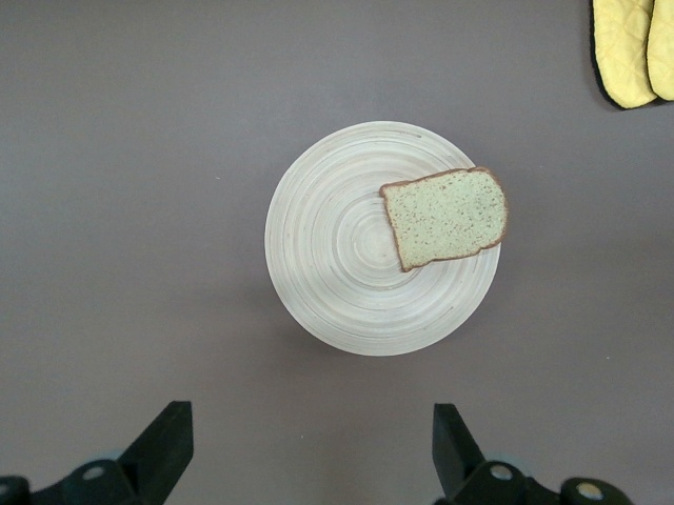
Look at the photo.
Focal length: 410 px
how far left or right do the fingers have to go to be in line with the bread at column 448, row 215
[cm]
Right by 14 cm
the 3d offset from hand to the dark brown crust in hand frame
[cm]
Right by 17 cm / up by 14 cm / forward by 33 cm
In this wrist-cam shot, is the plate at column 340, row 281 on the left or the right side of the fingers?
Right
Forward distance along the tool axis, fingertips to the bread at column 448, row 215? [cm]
~34 cm
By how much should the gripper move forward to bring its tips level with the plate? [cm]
~38 cm
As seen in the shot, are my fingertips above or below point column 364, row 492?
Above
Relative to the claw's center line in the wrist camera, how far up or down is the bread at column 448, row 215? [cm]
Up by 8 cm
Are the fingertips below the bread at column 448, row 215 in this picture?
Yes
